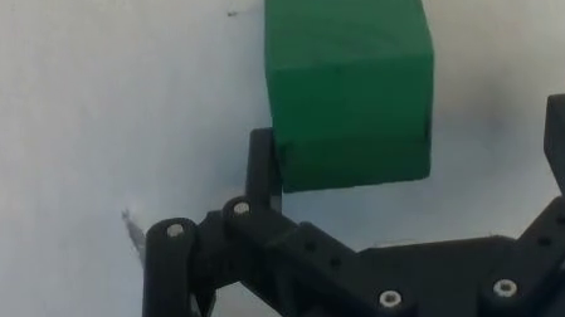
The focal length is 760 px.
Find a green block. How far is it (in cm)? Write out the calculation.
Position in the image: (349, 74)
Edges: (267, 89), (433, 71)
Span in the image = √((433 − 267)² + (89 − 71)²) = 167 px
True span ≈ 4.8 cm
Distance from the camera = focal length × true span / span in the image = 760 × 4.8 / 167 = 21.8 cm
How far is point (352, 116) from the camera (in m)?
0.228
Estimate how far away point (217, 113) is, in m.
0.286
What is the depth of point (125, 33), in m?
0.261
